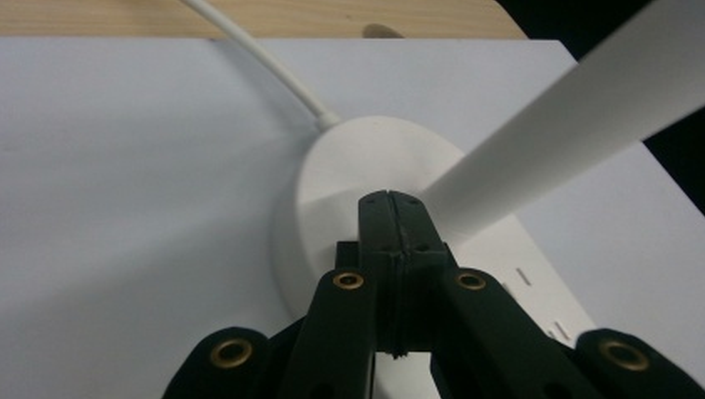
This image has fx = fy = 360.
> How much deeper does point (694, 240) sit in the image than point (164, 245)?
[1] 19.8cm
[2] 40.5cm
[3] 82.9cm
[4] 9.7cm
1
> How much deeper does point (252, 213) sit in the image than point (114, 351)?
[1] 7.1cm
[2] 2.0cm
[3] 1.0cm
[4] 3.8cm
4
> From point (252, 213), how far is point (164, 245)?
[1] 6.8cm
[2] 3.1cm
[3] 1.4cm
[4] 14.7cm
2
